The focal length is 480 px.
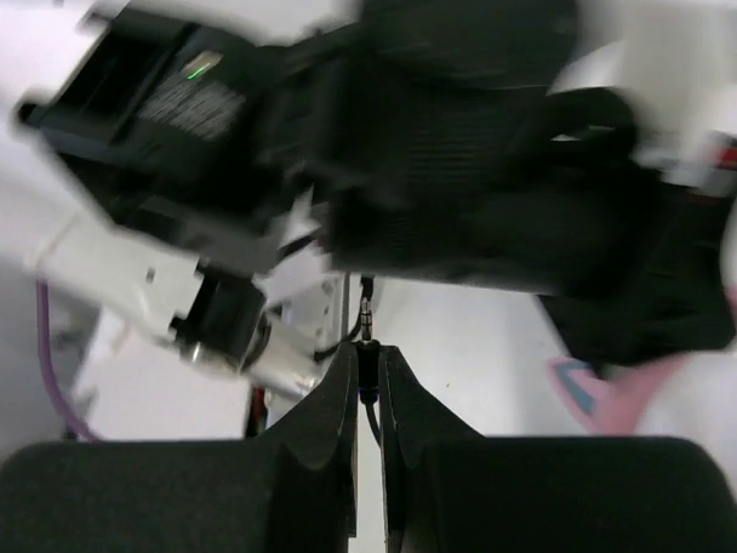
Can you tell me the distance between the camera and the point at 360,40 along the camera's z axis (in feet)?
0.342

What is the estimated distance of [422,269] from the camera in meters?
0.170

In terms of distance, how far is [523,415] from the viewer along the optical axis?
0.337m

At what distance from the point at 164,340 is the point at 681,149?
34.5 centimetres

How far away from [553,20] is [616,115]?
73mm

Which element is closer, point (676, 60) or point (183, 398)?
point (676, 60)

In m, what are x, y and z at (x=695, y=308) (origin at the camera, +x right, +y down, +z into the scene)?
(0.136, 0.013, 0.193)

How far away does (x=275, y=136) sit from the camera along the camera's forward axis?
0.456ft

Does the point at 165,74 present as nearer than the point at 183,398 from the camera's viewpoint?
Yes

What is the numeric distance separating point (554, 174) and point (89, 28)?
171 mm

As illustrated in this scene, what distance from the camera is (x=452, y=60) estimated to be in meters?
0.095

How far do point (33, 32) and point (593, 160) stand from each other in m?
0.203

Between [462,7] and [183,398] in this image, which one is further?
[183,398]

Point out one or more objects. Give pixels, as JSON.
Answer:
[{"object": "thin cable", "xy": [366, 313]}]

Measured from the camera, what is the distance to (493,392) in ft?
1.180

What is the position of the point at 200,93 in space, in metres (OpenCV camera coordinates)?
(-0.054, -0.058, 0.154)

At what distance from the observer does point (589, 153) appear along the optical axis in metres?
0.169

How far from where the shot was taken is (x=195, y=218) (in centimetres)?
15.5
